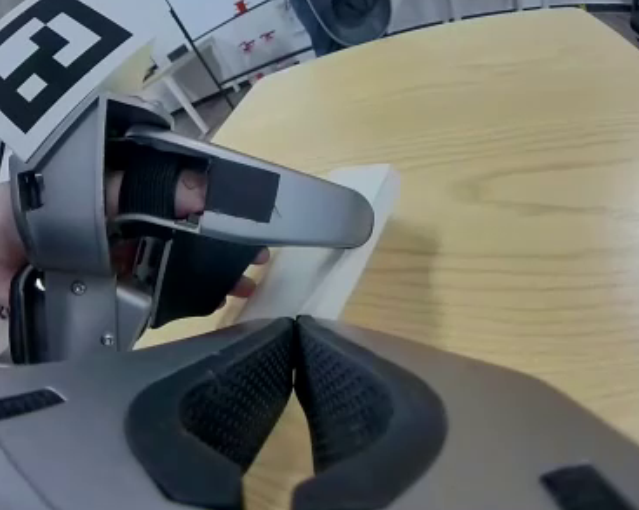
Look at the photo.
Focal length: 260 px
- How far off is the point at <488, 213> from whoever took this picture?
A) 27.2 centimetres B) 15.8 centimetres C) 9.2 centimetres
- B
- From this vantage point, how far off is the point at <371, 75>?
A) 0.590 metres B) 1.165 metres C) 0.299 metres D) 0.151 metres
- C
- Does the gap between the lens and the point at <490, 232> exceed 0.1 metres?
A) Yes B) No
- A
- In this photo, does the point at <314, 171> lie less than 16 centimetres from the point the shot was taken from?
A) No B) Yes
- A
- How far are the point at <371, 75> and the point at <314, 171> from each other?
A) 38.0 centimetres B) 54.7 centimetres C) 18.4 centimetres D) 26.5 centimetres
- C
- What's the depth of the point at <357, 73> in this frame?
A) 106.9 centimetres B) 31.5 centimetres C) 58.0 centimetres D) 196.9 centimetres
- B
